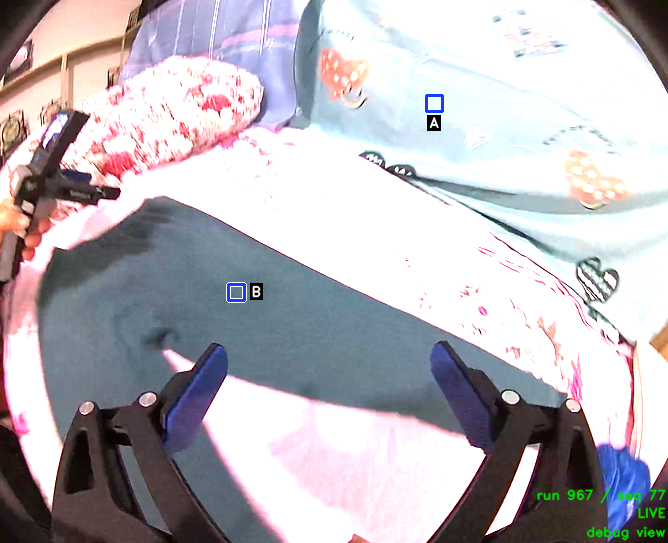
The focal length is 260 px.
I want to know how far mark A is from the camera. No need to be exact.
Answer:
410 mm
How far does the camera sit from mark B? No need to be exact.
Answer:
278 mm
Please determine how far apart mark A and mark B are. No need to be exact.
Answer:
502 mm
